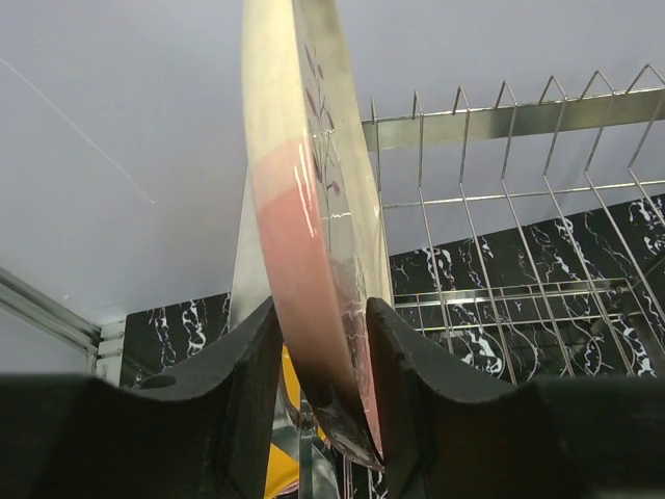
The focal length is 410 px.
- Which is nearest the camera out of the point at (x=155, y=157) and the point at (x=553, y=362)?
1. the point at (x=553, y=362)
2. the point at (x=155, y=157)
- 2. the point at (x=155, y=157)
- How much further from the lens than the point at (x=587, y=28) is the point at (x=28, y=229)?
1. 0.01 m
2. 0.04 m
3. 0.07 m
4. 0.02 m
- 3. 0.07 m
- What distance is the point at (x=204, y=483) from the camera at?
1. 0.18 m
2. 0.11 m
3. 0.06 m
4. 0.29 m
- 3. 0.06 m
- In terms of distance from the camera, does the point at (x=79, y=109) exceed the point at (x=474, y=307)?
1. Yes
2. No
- 2. No
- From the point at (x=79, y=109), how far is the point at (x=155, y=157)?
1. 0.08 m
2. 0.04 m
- 1. 0.08 m
